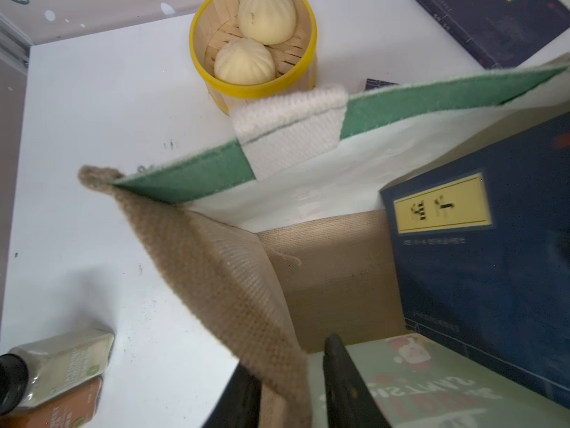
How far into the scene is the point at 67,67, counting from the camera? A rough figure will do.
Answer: 40cm, roughly.
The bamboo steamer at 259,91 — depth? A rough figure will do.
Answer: It's about 29cm away.
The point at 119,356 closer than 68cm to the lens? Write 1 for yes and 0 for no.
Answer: 1
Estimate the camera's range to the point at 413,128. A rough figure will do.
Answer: The camera is 11cm from the point at 413,128.
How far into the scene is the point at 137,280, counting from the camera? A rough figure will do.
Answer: Depth: 32cm.
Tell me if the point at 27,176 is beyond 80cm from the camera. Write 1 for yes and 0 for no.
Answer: 0
